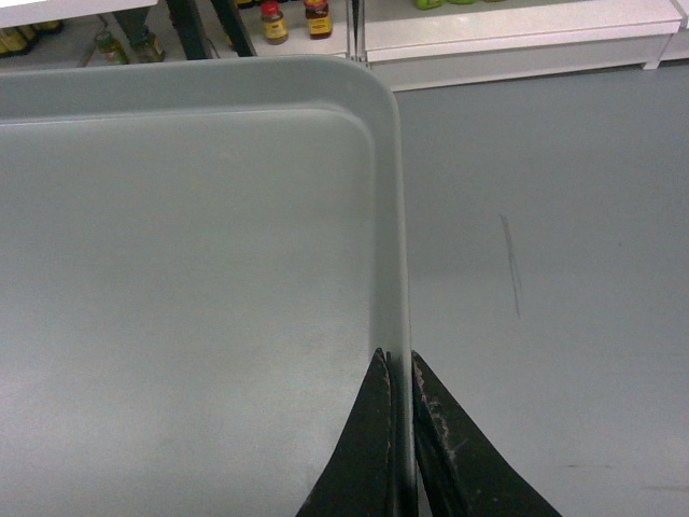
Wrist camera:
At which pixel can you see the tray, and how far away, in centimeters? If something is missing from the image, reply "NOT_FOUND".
<182, 270>, 12 cm

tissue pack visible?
no

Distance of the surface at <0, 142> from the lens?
16 cm

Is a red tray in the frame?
no

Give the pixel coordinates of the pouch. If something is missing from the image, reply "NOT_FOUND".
NOT_FOUND

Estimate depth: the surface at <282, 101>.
16 cm

